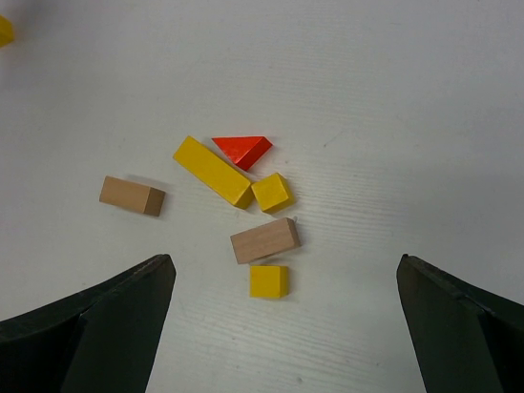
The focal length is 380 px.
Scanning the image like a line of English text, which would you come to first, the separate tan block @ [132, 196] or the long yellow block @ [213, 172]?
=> the separate tan block
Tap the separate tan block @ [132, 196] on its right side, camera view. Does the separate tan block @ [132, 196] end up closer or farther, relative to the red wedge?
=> farther
